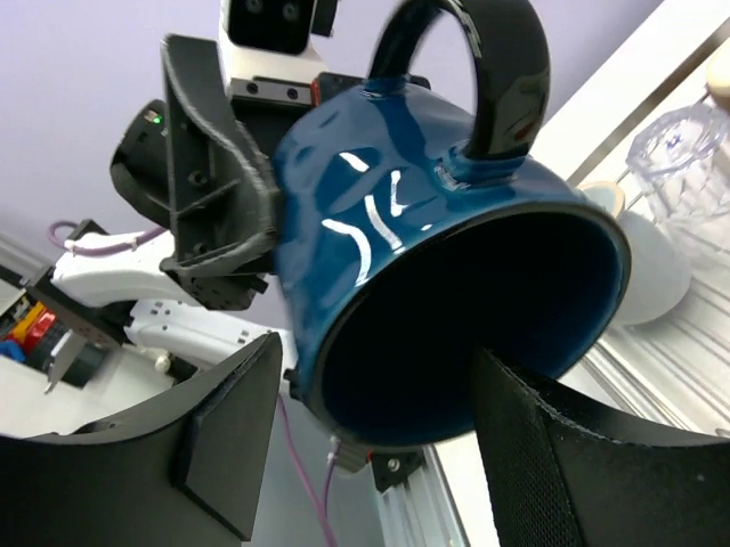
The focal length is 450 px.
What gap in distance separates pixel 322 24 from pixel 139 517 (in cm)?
23.6

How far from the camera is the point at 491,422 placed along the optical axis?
12.0 centimetres

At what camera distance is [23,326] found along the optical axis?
2403mm

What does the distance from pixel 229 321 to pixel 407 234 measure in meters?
0.43

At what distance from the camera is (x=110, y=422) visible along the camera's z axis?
79 mm

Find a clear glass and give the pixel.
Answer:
(684, 143)

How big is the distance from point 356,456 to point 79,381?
2451mm

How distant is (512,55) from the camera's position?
8.3 cm

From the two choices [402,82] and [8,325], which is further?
[8,325]

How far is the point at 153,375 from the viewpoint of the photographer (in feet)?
8.67

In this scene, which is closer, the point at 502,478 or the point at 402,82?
the point at 502,478

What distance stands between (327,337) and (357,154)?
47mm

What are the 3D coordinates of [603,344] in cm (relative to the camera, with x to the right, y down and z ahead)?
(20.8, 5.8, 40.3)

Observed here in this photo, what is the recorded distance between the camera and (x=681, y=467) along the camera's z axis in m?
0.05

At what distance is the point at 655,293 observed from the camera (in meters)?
0.34

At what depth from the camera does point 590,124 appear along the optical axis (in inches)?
23.45

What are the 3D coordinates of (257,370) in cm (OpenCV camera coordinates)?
(-3.1, 2.4, 12.0)

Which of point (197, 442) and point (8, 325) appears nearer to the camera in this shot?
point (197, 442)
